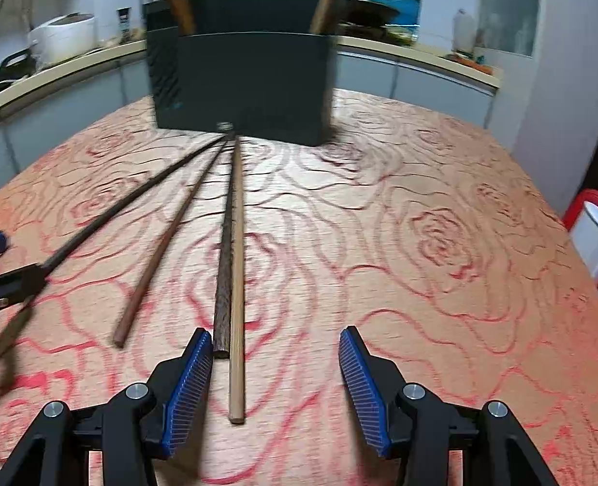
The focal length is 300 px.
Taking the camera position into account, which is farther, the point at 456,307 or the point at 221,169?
the point at 221,169

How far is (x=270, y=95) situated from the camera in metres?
0.26

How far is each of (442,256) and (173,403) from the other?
6.91 inches

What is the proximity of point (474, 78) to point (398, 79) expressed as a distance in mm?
294

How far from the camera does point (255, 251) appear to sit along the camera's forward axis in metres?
0.17

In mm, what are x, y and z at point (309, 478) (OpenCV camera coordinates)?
(6, 85, 83)

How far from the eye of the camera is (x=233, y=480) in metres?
0.08

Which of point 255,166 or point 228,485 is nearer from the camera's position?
point 228,485

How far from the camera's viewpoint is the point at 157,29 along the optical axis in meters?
0.24

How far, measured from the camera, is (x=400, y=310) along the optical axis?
0.15 meters

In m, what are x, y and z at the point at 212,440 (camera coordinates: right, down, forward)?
(-0.031, 0.074, 0.091)

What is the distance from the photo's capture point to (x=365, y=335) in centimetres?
13.3

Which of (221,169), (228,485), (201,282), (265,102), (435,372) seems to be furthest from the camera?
(265,102)

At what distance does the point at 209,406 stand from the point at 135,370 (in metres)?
0.04

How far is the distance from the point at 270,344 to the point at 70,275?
12.9 cm

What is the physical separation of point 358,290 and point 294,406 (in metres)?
0.07

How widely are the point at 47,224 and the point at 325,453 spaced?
9.67 inches

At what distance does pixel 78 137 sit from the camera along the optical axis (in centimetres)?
31.4

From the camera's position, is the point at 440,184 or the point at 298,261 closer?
the point at 298,261

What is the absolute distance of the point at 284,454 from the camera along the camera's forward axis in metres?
0.09

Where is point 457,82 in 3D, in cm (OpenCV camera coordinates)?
(57.8, -58.2, 84.8)

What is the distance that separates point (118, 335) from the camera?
0.12 m

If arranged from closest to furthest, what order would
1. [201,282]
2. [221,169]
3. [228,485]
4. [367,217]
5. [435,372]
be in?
1. [228,485]
2. [435,372]
3. [201,282]
4. [367,217]
5. [221,169]
